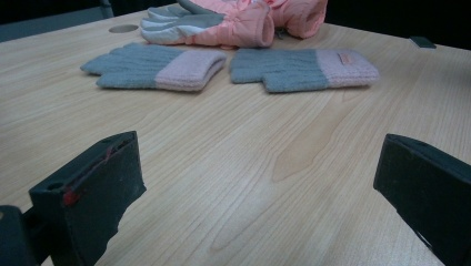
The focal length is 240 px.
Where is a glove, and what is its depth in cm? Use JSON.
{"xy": [138, 67], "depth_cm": 27.3}
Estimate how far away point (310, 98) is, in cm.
24.1
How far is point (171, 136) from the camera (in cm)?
19.6
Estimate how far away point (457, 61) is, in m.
0.310
